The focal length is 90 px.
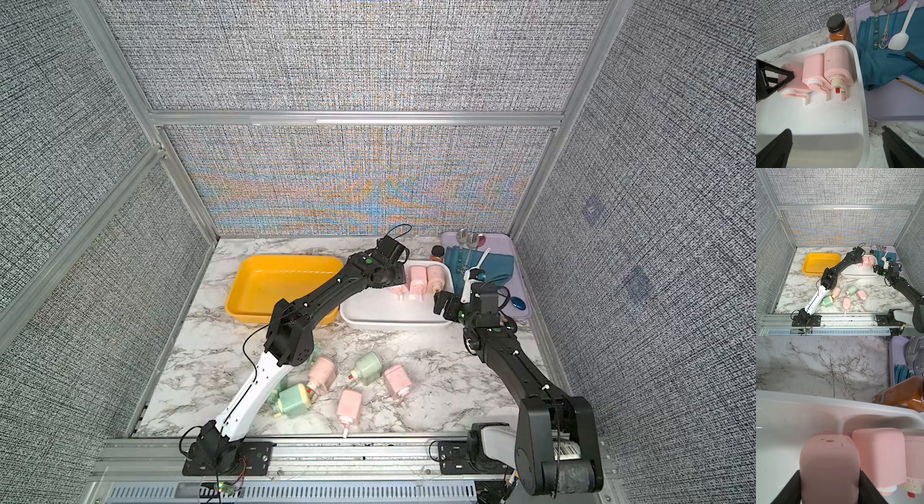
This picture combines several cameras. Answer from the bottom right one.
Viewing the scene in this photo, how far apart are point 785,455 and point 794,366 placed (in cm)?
13.0

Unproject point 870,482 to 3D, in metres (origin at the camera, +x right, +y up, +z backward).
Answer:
(0.023, -0.046, -0.077)

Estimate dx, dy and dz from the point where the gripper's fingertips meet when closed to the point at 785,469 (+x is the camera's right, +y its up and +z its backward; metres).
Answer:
(-0.065, -0.014, -0.031)

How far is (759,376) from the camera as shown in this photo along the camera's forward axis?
121mm

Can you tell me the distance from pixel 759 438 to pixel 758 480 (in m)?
0.051

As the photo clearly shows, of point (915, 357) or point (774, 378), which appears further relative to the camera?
point (915, 357)

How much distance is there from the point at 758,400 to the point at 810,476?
0.235ft

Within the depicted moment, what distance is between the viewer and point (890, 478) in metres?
0.106

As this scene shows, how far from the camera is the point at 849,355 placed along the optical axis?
0.195m

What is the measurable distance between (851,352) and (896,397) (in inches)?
4.79

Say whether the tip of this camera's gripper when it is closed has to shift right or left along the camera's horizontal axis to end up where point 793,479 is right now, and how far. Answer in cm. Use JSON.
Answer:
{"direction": "left", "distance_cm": 2.6}

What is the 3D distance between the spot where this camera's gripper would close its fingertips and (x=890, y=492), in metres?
0.074

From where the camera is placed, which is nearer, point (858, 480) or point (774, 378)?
point (858, 480)

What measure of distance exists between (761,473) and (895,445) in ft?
0.552

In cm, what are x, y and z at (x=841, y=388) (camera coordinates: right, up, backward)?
(0.1, 5.6, -18.1)

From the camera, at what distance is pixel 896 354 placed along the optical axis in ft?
0.819

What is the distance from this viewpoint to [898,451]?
0.111m

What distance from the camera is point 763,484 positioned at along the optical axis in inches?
4.37

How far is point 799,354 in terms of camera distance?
15.0 cm

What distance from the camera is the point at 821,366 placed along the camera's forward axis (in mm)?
166

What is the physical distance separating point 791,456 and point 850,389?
0.153 metres

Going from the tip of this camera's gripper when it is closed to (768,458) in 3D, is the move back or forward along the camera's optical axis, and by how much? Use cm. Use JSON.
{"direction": "forward", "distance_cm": 2.2}

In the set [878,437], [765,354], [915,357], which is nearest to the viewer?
[878,437]

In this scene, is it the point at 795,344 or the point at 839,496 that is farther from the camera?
the point at 795,344

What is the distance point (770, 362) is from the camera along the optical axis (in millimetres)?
129

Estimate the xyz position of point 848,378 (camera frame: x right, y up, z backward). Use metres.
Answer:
(0.015, 0.077, -0.190)

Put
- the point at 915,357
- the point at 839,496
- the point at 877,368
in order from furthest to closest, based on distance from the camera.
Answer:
the point at 915,357
the point at 877,368
the point at 839,496
